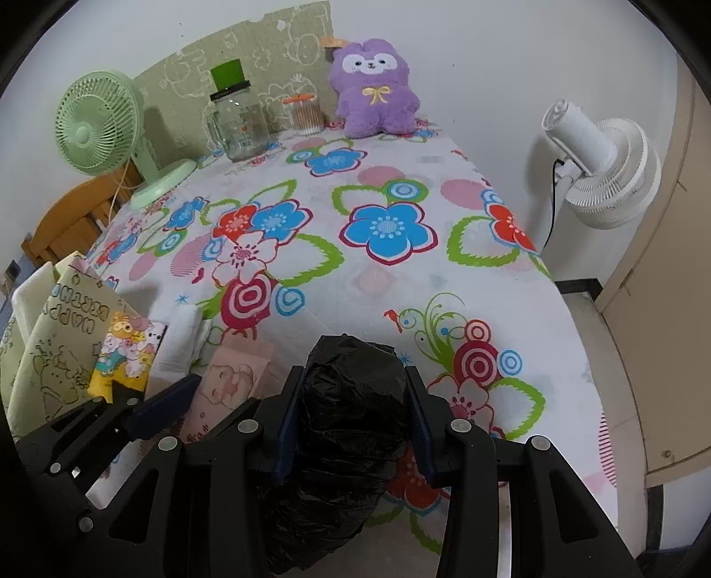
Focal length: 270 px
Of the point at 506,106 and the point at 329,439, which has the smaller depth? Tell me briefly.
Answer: I'd say the point at 329,439.
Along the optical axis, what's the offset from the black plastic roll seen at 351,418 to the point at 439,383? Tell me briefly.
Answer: Approximately 0.052 m.
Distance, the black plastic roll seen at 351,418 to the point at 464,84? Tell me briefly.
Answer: Roughly 0.625 m.
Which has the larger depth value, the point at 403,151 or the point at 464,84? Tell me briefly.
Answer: The point at 464,84, it's more distant.
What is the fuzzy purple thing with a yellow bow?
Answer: It is a plush toy animal.
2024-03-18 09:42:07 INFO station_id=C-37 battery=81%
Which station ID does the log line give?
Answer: The station ID is C-37.
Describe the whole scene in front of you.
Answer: A table covered with a white cloth printed with colourful flowers fills most of the view, and my gripper is around a bundle wrapped in black plastic. On the table there are also a green fan, a glass jar with a green lid, a container of thin sticks, a purple plush toy and some small packets at the left. A white fan is by the wall on the right, near a beige door.
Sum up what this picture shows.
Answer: A gripper is at a black plastic-wrapped bundle over a flowery tablecloth, with a plush toy, a jar and a fan toward the far end of the table.
